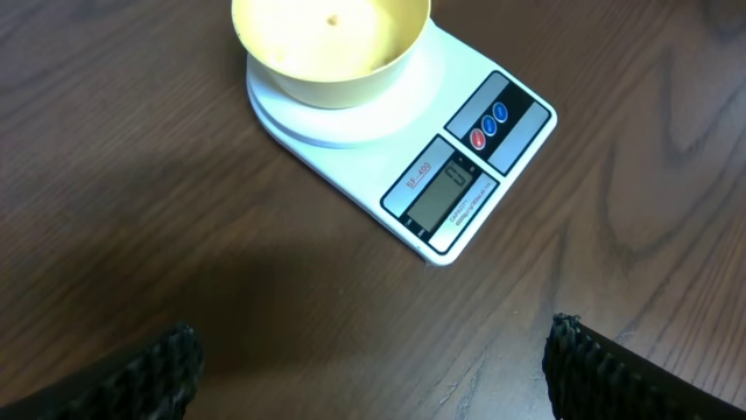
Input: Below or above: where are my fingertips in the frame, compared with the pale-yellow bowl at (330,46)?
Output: Below
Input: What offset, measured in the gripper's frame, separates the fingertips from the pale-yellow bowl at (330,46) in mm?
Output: 31 mm left, 59 mm up and 215 mm forward
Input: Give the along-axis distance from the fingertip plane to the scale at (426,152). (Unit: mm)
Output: 181 mm
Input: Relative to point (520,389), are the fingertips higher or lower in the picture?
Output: Higher
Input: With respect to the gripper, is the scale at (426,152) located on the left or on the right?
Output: Right
